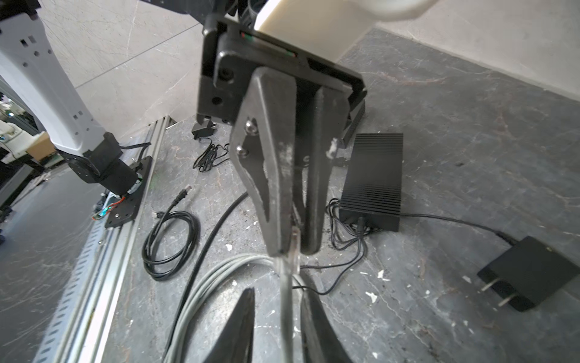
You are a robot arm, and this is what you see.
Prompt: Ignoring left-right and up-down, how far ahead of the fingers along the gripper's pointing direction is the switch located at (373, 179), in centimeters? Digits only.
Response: 17.4

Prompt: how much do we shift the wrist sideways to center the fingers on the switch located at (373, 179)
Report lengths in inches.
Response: 5.0 to the right

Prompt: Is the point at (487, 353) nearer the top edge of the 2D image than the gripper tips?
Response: no

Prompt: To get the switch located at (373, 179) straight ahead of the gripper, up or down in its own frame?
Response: down

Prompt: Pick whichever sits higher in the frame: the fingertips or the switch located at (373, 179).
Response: the switch located at (373, 179)

